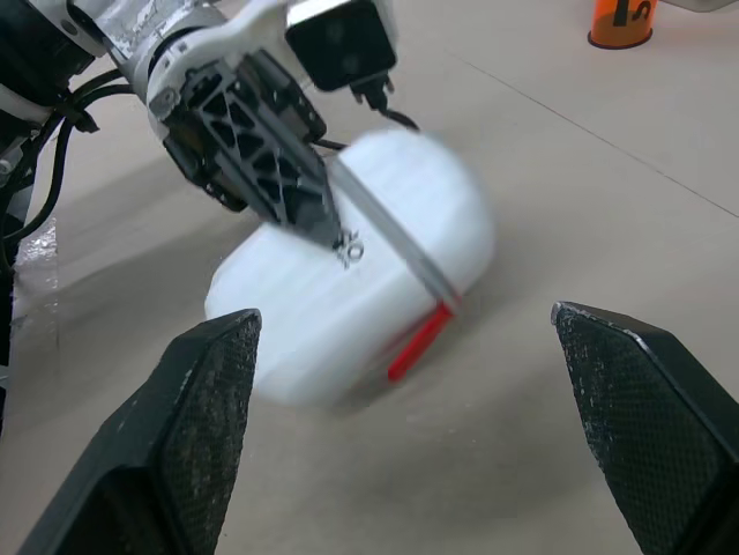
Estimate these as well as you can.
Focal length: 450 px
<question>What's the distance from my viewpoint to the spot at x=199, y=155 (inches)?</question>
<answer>7.2</answer>
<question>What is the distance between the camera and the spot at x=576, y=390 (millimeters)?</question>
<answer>93</answer>
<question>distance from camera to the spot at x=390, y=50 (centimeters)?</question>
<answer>18.9</answer>
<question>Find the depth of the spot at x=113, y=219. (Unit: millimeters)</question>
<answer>338</answer>
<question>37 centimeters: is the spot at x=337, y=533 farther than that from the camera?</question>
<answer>no</answer>
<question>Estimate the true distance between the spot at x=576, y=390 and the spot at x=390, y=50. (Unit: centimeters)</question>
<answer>15.7</answer>
